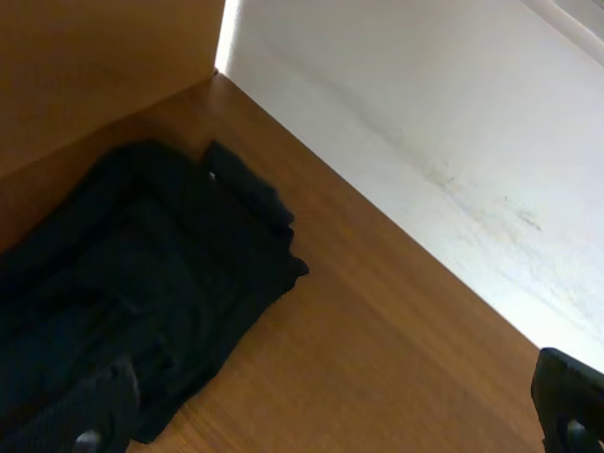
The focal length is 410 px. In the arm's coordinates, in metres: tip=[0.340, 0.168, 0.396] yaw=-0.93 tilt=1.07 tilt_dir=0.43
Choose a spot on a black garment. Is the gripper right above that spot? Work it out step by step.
Black garment: pixel (142, 277)
Going straight down, the gripper lands: below the picture
Error right in the picture ~ -0.085 m
Error up in the picture ~ 0.159 m
Picture right, in the arm's axes = (cos(yaw), sin(yaw)) = (cos(-0.93), sin(-0.93)) = (0.598, -0.802)
Picture up, in the arm's axes = (-sin(yaw), cos(yaw)) = (0.802, 0.598)
Move = error right * picture right + error up * picture up = -0.085 * (0.598, -0.802) + 0.159 * (0.802, 0.598) = (0.077, 0.163) m
Target = tip + move = (0.340, 0.168) + (0.077, 0.163) = (0.417, 0.331) m
Length of the move = sqrt(0.077**2 + 0.163**2) = 0.180 m
Lined up (within 0.02 m)? 0.180 >= 0.02, so no
